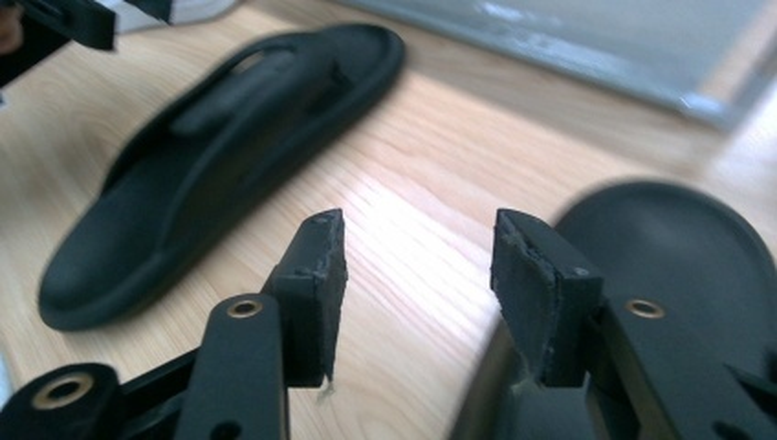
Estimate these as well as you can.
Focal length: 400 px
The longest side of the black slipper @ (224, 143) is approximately 28.0 cm.
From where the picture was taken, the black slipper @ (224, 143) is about 21.5 cm away.
